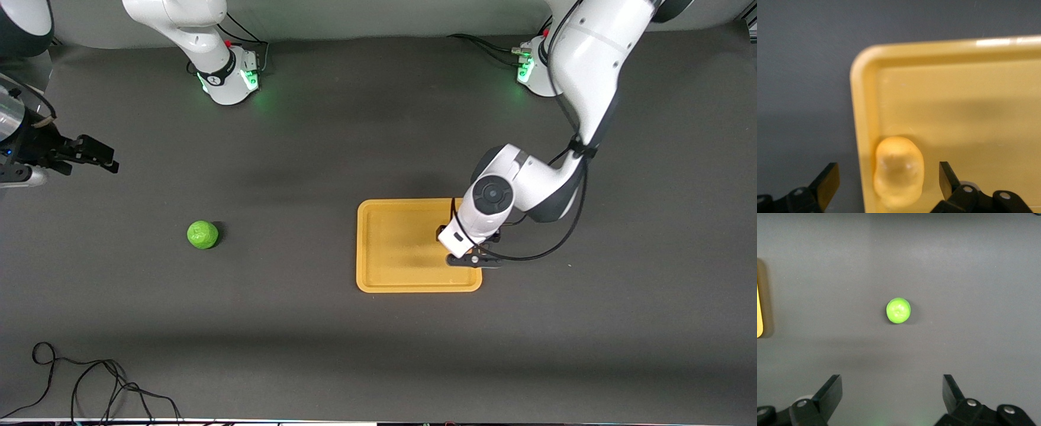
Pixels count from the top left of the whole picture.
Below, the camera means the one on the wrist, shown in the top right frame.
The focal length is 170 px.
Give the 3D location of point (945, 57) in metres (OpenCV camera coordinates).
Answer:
(0.054, -0.062, 0.210)

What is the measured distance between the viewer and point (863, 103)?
8.25 inches

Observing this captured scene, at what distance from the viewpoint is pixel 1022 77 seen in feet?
0.730

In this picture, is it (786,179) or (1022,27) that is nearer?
(1022,27)

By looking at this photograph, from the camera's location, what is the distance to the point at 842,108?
240 mm

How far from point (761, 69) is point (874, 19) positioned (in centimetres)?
16.8

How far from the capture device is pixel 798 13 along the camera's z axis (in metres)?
0.220

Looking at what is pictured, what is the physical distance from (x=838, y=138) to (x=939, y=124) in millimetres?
145

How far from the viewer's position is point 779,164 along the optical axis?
258mm

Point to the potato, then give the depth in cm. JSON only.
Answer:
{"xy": [899, 171], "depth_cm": 20.0}

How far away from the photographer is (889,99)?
23.3cm

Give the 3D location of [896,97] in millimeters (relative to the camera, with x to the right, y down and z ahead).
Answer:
(-5, -15, 232)

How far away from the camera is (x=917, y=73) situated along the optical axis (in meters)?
0.227

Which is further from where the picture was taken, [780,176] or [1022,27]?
[780,176]

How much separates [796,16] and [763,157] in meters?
0.208

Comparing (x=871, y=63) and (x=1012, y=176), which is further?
(x=1012, y=176)

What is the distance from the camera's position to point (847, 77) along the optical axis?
0.763 ft

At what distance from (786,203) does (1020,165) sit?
280 mm
